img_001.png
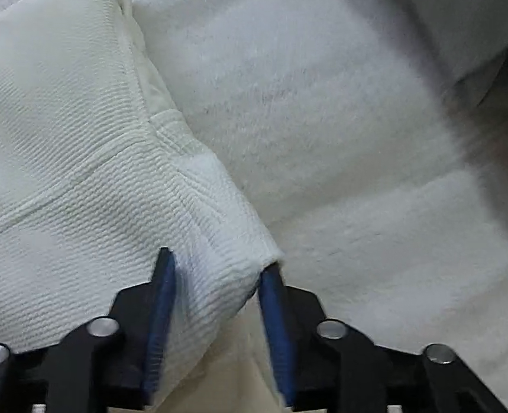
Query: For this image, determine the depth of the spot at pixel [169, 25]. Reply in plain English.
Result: The distance from the camera to the spot at pixel [169, 25] is 24.8 cm.
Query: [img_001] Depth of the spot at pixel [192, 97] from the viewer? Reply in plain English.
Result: The spot at pixel [192, 97] appears at a camera distance of 24.4 cm.
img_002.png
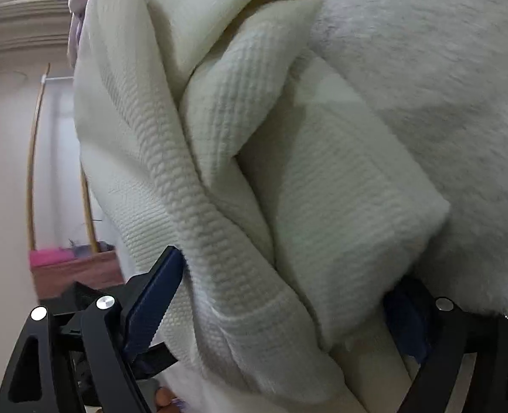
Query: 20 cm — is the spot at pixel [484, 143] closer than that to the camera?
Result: Yes
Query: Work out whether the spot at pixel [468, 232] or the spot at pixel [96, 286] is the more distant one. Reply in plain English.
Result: Of the pair the spot at pixel [468, 232] and the spot at pixel [96, 286], the one farther out is the spot at pixel [96, 286].
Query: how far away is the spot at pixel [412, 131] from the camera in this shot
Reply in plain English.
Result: The camera is separated from the spot at pixel [412, 131] by 10.4 cm.
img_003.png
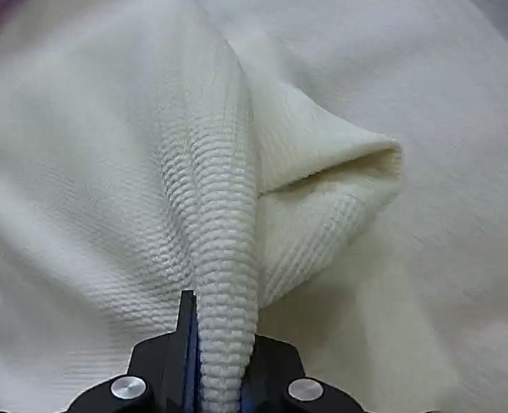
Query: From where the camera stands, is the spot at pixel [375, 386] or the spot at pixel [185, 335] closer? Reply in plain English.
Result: The spot at pixel [375, 386] and the spot at pixel [185, 335] differ in depth, and the closer of them is the spot at pixel [185, 335].
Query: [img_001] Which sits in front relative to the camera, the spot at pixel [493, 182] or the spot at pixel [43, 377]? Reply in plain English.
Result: From the camera's viewpoint, the closer of the spot at pixel [493, 182] and the spot at pixel [43, 377] is the spot at pixel [43, 377].
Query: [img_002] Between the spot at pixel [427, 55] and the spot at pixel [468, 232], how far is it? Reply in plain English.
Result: The vector from the spot at pixel [468, 232] to the spot at pixel [427, 55] has a length of 8.5 cm.
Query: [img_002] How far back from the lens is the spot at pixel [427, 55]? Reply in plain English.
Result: The distance between the lens and the spot at pixel [427, 55] is 8.7 cm.
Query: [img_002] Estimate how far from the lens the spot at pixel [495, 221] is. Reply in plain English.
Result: Along the camera's viewing axis, the spot at pixel [495, 221] is 7.8 cm out.
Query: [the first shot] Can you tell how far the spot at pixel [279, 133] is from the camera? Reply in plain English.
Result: Seen from the camera, the spot at pixel [279, 133] lies at a depth of 24.4 cm.
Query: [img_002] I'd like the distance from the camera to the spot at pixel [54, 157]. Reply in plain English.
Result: Judging by eye, the spot at pixel [54, 157] is 181.6 cm from the camera.
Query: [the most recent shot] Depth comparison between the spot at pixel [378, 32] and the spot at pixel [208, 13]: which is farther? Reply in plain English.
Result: Comparing the spot at pixel [208, 13] and the spot at pixel [378, 32], the more distant object is the spot at pixel [208, 13].
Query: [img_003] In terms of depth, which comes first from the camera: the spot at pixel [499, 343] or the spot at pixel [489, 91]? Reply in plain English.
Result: The nearer to the camera, of the spot at pixel [499, 343] and the spot at pixel [489, 91], is the spot at pixel [499, 343].
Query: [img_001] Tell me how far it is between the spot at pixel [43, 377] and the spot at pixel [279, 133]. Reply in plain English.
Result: The spot at pixel [43, 377] and the spot at pixel [279, 133] are 21.0 cm apart.
